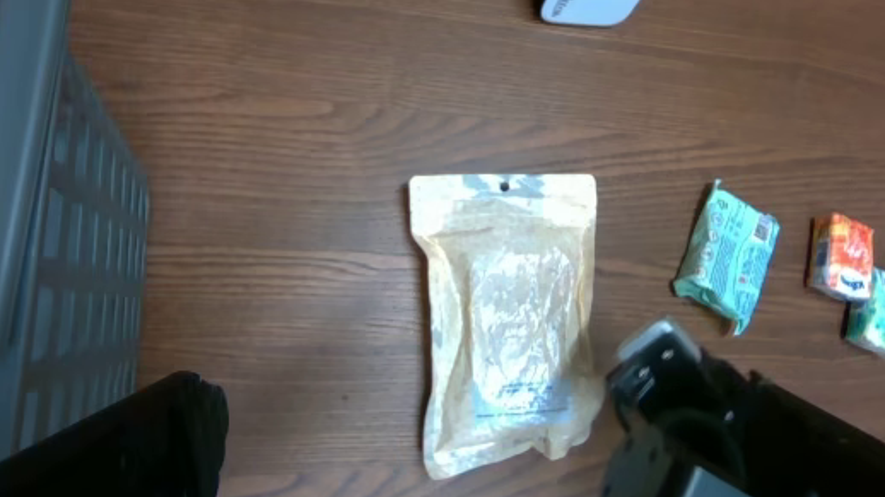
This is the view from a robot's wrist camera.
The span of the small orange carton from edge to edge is 5.8 cm.
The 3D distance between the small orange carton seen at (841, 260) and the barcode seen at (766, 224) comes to 8.9 cm.
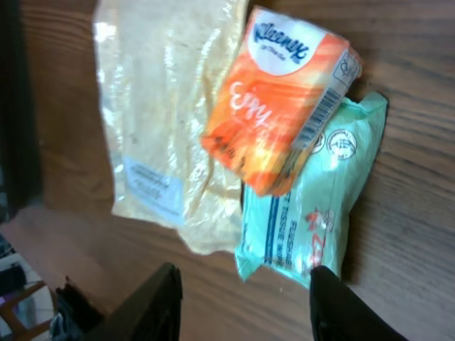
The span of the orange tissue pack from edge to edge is 5.2 cm.
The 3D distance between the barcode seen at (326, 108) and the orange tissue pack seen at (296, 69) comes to 2.1 cm.
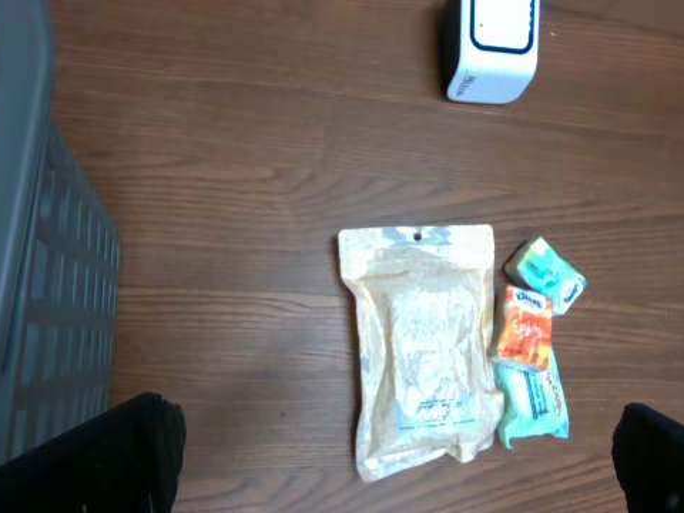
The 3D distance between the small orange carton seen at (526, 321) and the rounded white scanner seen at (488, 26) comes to 29.8 cm.
